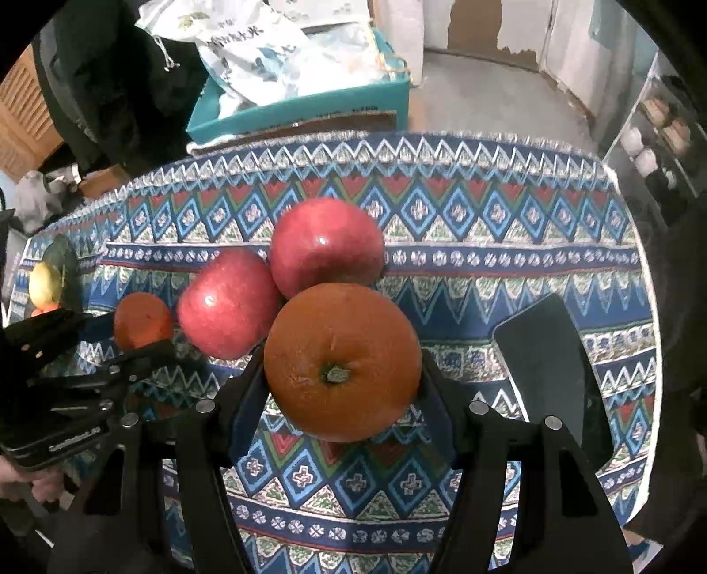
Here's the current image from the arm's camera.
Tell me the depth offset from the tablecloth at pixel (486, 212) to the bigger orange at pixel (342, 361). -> Around -123 millimeters
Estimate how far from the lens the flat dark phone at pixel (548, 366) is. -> Around 148 millimeters
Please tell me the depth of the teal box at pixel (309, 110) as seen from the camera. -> Around 330 millimeters
